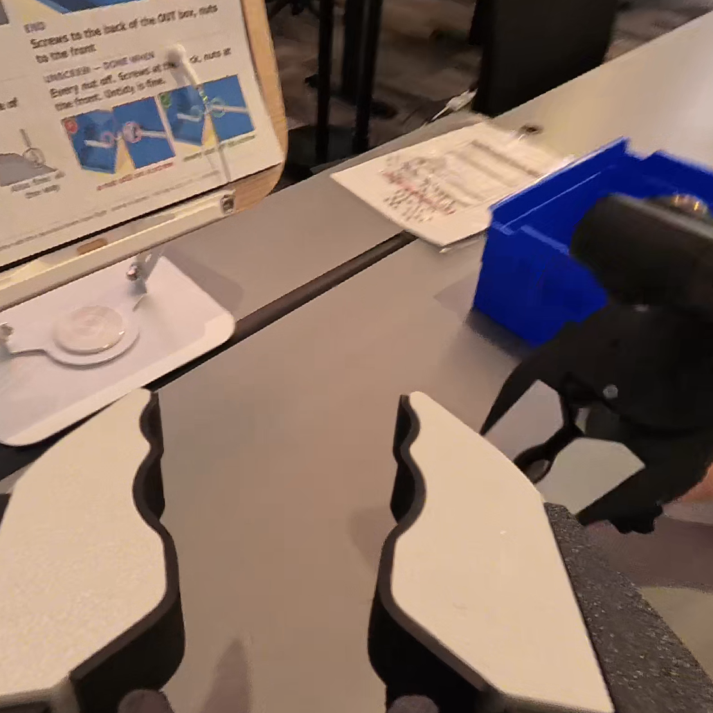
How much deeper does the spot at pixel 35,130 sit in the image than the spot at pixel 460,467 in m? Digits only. 0.188
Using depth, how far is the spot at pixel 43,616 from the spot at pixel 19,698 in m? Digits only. 0.011
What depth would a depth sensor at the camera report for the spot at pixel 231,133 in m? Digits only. 0.370
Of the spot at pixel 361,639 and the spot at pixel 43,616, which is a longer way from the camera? spot at pixel 361,639
